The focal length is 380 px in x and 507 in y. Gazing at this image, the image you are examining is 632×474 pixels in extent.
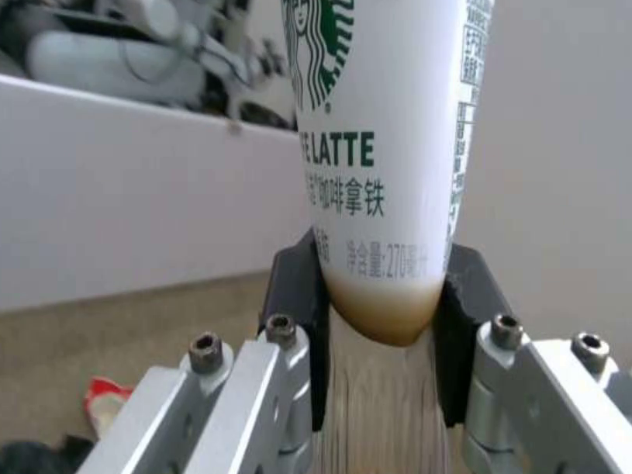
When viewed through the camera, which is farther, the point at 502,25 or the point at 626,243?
the point at 502,25

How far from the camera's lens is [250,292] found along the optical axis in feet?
4.21

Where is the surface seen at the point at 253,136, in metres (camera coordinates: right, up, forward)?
(-0.177, 0.220, 1.117)

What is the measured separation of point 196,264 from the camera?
1.16m

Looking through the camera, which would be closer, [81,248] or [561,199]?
[81,248]

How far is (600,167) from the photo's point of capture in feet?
3.84

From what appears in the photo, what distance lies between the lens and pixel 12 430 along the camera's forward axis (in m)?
0.72

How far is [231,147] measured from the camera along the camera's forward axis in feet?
3.56

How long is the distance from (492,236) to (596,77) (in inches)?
20.16

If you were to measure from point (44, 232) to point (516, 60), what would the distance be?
58.44 inches

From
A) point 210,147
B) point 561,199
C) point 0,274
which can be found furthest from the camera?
point 561,199

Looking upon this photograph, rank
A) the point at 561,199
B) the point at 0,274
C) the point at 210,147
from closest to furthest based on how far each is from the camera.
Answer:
the point at 0,274 < the point at 210,147 < the point at 561,199

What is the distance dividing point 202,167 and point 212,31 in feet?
1.20

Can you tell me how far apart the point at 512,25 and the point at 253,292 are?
46.23 inches

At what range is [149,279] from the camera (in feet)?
3.52

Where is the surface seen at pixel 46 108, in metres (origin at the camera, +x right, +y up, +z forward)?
(-0.524, 0.188, 0.767)

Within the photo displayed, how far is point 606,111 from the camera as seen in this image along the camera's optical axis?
3.786 ft

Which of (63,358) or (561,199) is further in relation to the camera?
(561,199)

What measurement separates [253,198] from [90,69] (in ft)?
1.73

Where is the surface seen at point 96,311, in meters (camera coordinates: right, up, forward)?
(-0.551, -0.142, 0.976)

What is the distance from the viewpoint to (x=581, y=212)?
1214 millimetres

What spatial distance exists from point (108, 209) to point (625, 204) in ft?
4.87

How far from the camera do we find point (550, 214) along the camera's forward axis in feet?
4.21
